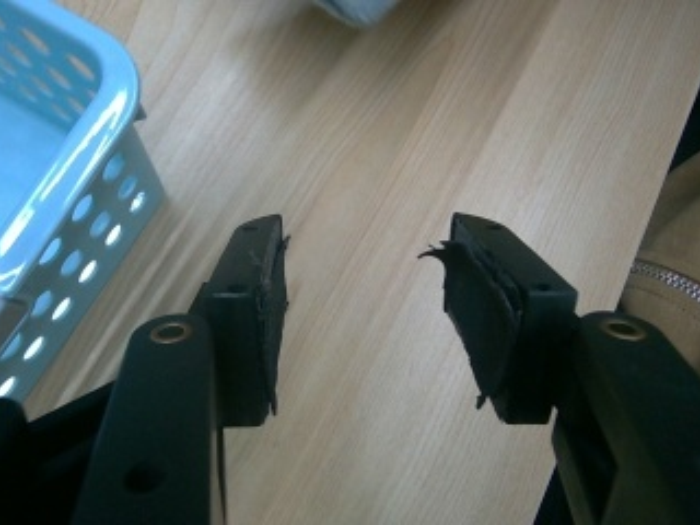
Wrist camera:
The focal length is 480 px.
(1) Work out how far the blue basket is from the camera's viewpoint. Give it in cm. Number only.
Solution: 10.7
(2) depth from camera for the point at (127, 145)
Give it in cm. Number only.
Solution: 14.1
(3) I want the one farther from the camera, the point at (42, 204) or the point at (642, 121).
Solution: point at (642, 121)
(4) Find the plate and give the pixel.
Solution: Not in frame
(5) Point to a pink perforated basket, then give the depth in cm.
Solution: No pink perforated basket visible
